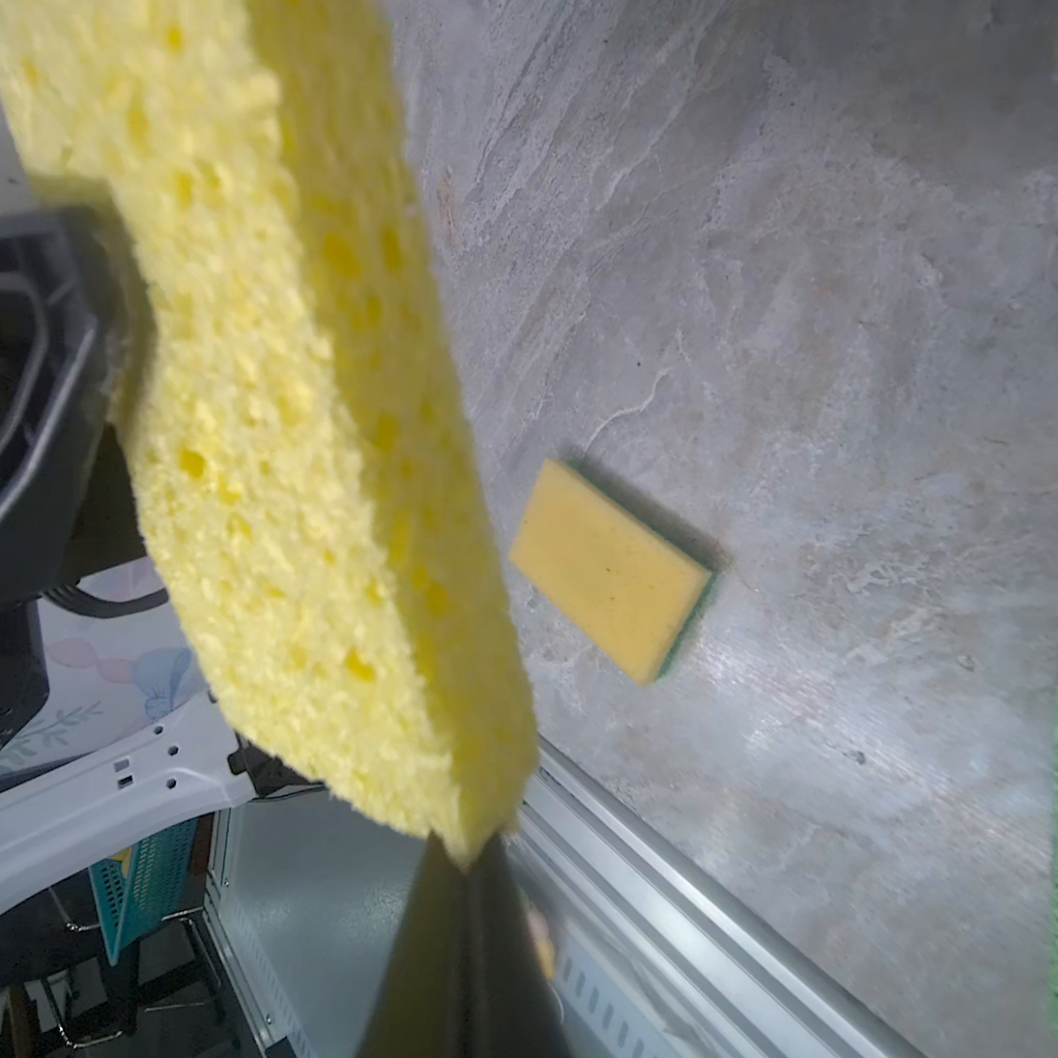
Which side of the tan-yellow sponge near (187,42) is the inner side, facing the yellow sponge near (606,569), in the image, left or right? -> right
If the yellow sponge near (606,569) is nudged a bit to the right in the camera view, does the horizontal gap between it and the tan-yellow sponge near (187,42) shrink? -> no
